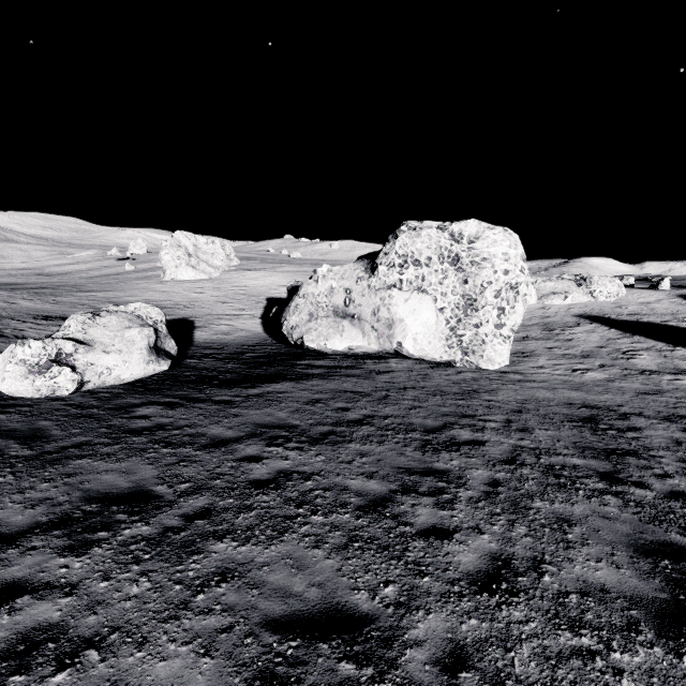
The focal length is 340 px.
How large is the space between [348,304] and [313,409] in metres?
9.25

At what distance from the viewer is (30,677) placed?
3.23m

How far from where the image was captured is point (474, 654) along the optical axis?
3.78m

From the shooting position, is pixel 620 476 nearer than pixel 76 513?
No

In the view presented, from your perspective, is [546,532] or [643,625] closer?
[643,625]

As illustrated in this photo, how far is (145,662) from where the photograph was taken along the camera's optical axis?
343cm

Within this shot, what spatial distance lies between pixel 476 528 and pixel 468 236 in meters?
13.6

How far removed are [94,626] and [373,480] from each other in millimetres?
4725

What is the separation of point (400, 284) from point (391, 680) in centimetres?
1493

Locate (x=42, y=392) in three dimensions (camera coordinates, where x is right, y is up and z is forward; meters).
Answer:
(-9.11, -1.51, 10.40)

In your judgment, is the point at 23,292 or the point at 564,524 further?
the point at 23,292

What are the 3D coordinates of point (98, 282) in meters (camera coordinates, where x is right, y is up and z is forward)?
(-37.20, 9.20, 52.09)

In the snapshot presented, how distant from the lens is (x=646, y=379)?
1622 cm

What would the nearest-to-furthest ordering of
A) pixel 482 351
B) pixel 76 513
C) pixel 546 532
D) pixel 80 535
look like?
pixel 80 535, pixel 76 513, pixel 546 532, pixel 482 351

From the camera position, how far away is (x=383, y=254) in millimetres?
17906

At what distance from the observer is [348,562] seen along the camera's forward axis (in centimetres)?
491

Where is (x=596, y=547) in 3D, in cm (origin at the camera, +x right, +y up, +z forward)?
(413, -333, 559)

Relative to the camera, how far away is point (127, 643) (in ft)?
11.8

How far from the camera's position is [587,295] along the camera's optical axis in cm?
3447

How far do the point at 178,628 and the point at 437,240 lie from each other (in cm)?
1611

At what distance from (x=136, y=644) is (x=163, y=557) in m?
1.20

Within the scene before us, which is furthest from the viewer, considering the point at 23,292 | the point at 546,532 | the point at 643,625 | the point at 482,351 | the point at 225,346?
the point at 23,292

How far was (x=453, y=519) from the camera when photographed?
6.04 metres
